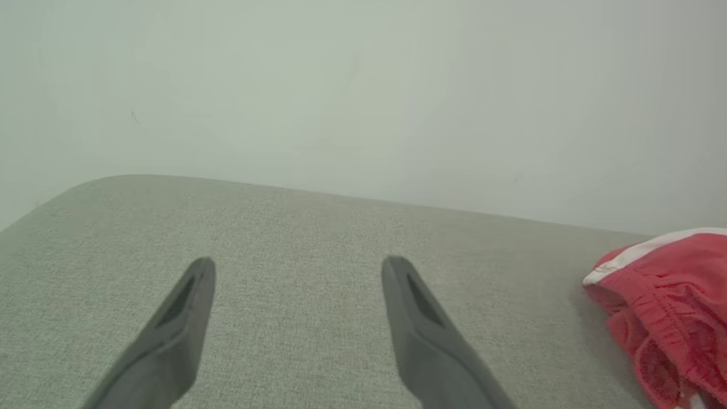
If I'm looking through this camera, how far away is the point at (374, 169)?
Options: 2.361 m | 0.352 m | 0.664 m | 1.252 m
0.664 m

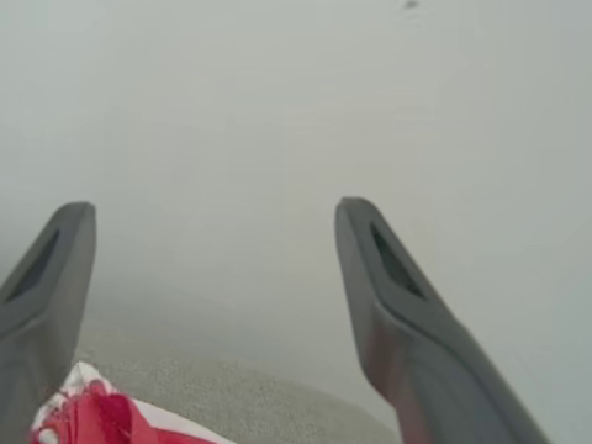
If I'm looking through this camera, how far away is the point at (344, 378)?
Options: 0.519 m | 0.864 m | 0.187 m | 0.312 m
0.519 m

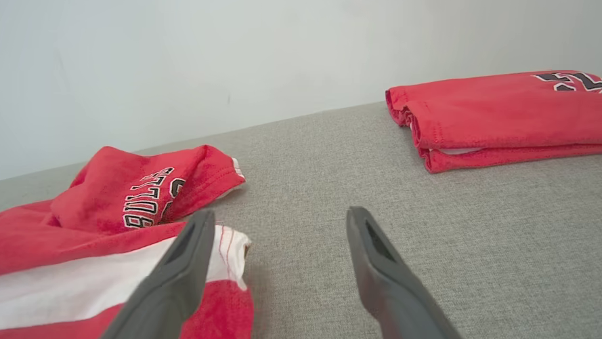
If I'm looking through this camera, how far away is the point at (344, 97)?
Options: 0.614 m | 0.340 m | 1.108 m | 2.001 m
0.614 m

